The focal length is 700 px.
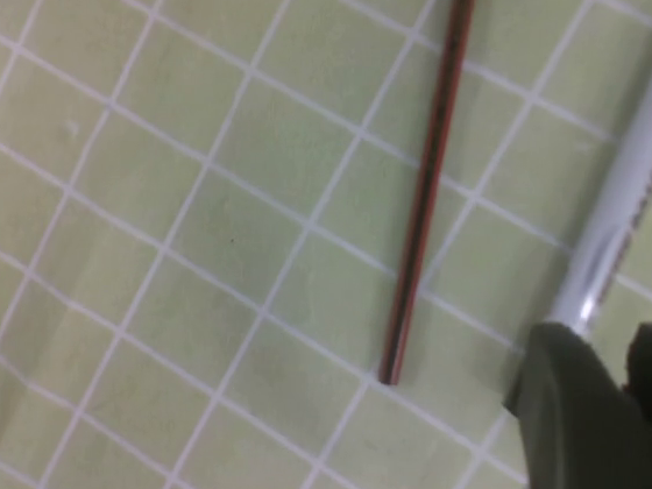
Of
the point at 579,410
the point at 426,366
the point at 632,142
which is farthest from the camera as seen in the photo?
the point at 426,366

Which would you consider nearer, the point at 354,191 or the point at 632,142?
the point at 632,142

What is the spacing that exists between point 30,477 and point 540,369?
0.907 ft

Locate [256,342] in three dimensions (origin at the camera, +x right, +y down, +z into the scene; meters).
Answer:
(-0.028, 0.040, 0.283)

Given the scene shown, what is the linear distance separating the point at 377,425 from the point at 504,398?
1.94 inches

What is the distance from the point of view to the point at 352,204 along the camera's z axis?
0.887 feet

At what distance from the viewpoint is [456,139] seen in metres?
0.26

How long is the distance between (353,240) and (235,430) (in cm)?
9.2

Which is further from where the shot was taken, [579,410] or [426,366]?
[426,366]

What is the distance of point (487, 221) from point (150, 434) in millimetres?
163

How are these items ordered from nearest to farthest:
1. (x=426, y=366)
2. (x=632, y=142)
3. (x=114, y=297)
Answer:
(x=632, y=142)
(x=426, y=366)
(x=114, y=297)

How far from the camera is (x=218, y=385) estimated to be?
0.29m

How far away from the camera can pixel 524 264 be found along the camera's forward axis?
0.26m

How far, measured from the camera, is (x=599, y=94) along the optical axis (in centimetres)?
24.8

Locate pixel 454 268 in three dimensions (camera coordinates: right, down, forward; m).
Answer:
(0.048, 0.009, 0.262)

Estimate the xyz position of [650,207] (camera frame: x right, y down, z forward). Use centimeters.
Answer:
(11.3, -1.3, 24.6)

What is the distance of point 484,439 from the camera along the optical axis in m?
0.26

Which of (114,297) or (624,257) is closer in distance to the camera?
(624,257)

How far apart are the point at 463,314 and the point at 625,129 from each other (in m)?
0.09

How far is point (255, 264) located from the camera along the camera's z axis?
28.1 centimetres

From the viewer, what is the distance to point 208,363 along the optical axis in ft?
0.95

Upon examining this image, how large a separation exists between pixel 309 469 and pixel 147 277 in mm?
102

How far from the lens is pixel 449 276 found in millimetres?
263
